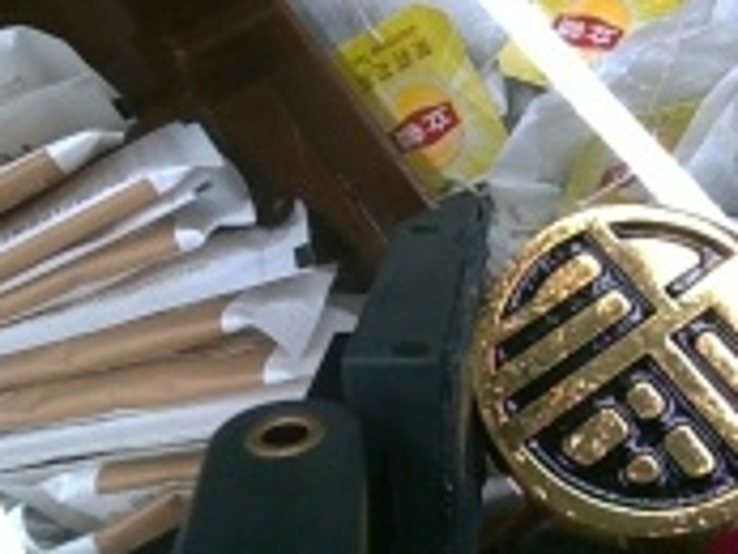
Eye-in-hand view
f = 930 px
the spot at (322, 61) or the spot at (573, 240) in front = spot at (573, 240)
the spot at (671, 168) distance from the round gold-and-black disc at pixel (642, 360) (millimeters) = 66
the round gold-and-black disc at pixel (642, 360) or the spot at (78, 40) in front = round gold-and-black disc at pixel (642, 360)
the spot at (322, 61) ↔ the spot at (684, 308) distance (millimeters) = 85
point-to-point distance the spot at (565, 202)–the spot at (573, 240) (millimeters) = 56
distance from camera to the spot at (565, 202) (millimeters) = 141
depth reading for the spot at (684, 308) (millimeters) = 82
